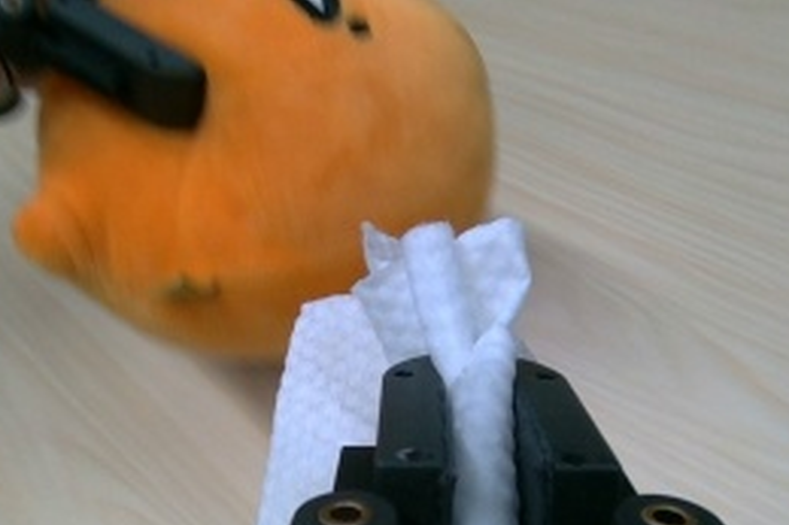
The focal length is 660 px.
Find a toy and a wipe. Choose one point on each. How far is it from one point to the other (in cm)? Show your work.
Toy: pixel (262, 165), depth ≈ 17.5 cm
Wipe: pixel (450, 295), depth ≈ 11.7 cm
Gap across the image ≈ 6.1 cm
Depth gap = 17.5 − 11.7 = 5.8 cm
Total distance = √(gap across the image² + depth gap²) = √(6.1² + 5.8²) = 8.4 cm
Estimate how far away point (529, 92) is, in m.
0.358
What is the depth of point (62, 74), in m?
0.175
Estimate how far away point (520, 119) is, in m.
0.343
